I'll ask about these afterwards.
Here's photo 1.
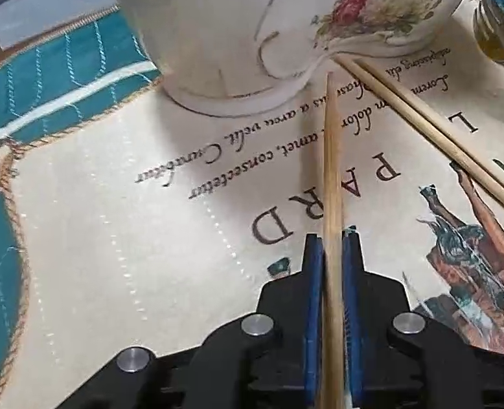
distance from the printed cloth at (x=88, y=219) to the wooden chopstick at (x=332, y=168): 9.8 cm.
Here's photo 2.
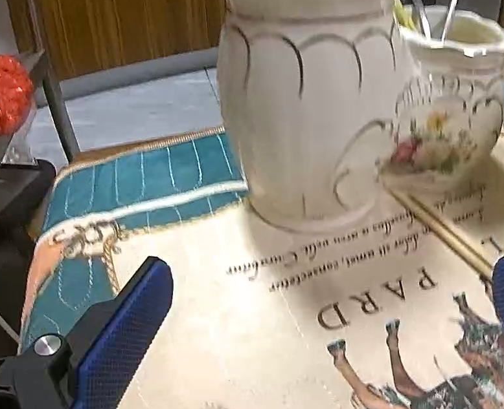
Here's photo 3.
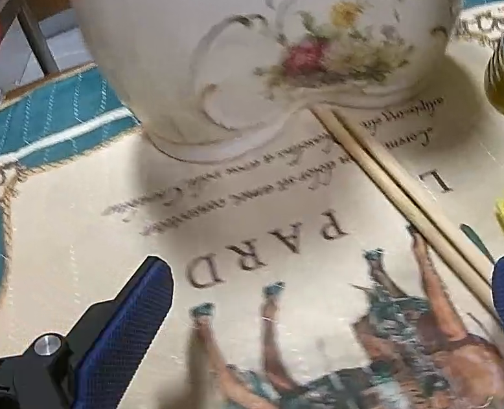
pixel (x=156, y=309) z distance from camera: 11.1 cm.
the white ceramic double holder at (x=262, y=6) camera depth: 11.9 cm.
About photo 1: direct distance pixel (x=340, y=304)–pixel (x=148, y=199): 8.1 cm.
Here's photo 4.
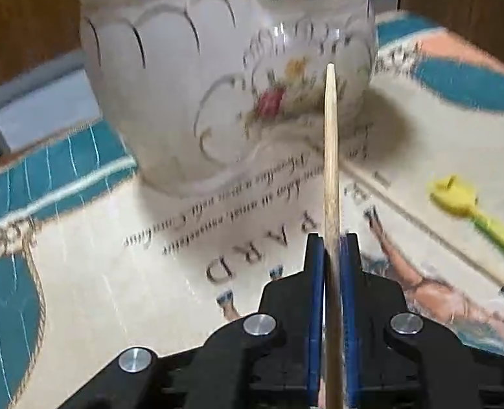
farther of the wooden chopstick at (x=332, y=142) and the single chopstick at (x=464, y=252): The single chopstick.
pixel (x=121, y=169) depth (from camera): 25.0 cm.
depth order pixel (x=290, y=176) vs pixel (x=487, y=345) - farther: Pixel (x=290, y=176).
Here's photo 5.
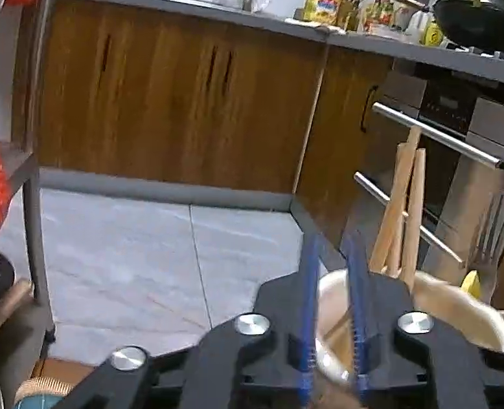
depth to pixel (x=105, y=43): 128.2 cm.
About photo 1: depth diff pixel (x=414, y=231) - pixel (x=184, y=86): -2.2 cm.
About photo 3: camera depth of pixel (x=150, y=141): 19.3 cm.
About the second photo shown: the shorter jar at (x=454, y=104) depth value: 17.9 cm.
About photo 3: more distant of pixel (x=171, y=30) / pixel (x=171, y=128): Pixel (x=171, y=128).
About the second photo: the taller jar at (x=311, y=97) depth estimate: 15.2 cm.
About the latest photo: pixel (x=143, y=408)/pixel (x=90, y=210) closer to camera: Pixel (x=143, y=408).
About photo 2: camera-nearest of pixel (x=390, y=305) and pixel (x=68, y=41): Pixel (x=390, y=305).
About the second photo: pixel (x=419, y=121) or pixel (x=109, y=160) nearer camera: Pixel (x=419, y=121).
